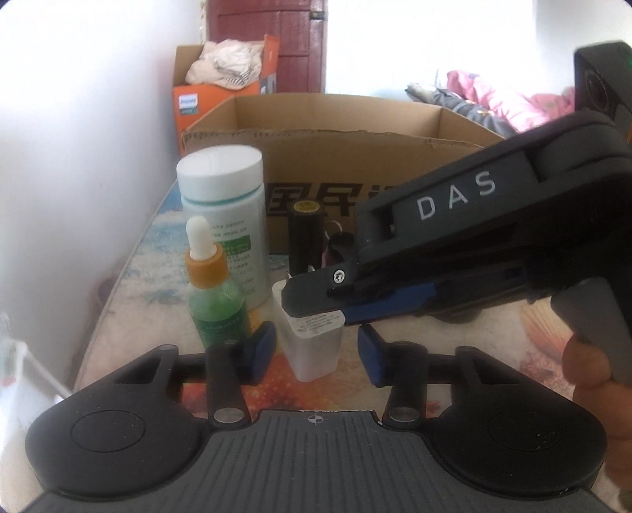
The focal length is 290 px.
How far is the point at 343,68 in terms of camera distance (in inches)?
65.99

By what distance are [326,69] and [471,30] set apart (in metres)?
1.140

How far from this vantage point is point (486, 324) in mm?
201

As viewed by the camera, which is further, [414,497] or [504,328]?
[504,328]

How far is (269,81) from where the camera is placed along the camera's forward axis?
1237mm

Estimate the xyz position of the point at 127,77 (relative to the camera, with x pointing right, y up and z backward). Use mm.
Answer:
(-732, 700, -793)

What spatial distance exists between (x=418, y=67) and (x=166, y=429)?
2238mm

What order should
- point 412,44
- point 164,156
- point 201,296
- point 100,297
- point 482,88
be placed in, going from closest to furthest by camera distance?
1. point 201,296
2. point 100,297
3. point 482,88
4. point 164,156
5. point 412,44

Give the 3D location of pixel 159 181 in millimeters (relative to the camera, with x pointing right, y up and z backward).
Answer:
(-750, 372, -1217)

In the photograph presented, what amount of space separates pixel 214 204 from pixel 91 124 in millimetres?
932

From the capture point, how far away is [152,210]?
1.173 metres

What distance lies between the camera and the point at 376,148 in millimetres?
193

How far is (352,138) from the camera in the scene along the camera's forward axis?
0.615ft

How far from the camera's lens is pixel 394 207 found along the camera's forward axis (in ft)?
0.222

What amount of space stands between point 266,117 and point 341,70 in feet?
5.667

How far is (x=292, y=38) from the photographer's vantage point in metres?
1.530

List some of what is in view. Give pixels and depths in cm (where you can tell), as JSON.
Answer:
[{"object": "white plug adapter", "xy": [316, 347], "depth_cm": 14.1}, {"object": "white-capped bottle", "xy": [225, 213], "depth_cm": 14.9}, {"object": "open cardboard box", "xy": [348, 158], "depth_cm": 19.7}, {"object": "green dropper bottle", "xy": [215, 292], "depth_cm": 13.2}, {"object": "orange box", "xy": [221, 99]}, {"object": "black cylinder", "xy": [304, 237], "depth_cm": 17.1}]

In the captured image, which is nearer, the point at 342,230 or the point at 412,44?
the point at 342,230
